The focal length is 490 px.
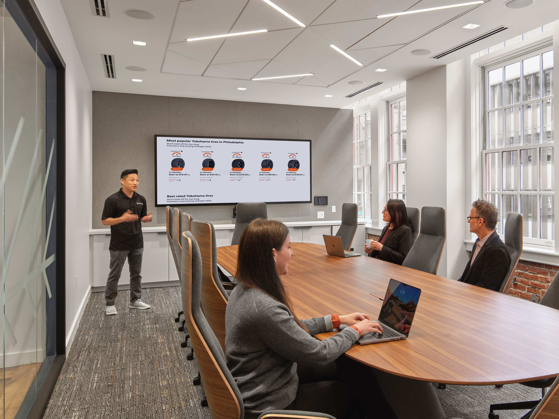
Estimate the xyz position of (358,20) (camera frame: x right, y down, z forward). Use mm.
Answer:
(777, -1784, 4605)

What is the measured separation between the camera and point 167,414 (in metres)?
3.28

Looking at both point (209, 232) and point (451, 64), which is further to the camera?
point (451, 64)

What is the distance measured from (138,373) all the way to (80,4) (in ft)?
10.4

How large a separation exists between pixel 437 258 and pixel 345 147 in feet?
18.8

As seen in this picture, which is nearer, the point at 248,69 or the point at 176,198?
the point at 248,69

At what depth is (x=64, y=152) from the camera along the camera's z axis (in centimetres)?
463

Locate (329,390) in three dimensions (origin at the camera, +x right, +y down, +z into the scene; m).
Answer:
(0.23, 0.77, 2.06)

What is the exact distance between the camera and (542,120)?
5095 millimetres

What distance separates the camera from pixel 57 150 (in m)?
4.59

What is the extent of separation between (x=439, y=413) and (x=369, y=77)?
5.36 meters

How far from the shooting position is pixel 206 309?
2.47 m

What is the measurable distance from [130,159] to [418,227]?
17.7 feet

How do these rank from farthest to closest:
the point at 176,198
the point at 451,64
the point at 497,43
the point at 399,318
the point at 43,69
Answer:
the point at 176,198 > the point at 451,64 > the point at 497,43 > the point at 43,69 > the point at 399,318

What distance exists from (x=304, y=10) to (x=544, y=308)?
10.7ft

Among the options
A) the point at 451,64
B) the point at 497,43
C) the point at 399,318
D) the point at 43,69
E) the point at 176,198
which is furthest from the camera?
the point at 176,198

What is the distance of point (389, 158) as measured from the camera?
8.79 m

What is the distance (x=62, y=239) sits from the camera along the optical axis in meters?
4.59

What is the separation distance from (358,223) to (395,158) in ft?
4.80

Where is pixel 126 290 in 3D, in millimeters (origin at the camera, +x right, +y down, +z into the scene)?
(-2087, 1174, 7625)

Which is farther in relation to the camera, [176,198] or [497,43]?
[176,198]

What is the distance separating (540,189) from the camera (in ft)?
16.9

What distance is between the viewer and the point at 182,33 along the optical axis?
5.34 metres
